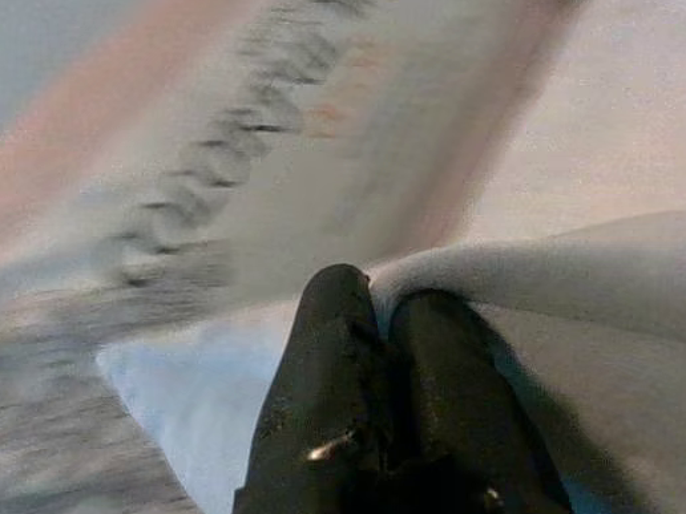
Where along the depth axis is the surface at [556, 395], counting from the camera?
0.078 m
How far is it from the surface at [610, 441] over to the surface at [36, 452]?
0.562 m
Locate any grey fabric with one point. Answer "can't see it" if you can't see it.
[628, 284]
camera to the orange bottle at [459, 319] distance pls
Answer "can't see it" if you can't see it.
can't see it
